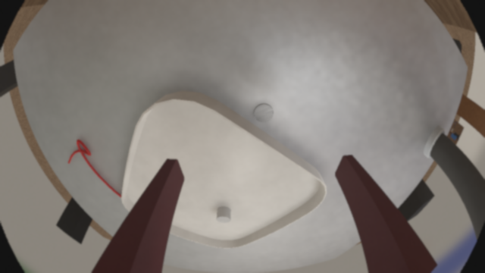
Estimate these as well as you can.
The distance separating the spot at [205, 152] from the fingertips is 113 mm.
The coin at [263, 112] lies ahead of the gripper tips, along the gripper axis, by 85 mm.
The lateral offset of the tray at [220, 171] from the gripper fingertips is 42 mm to the left.
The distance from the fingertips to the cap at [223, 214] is 188 mm.
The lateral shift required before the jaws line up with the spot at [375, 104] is 162 mm to the right.
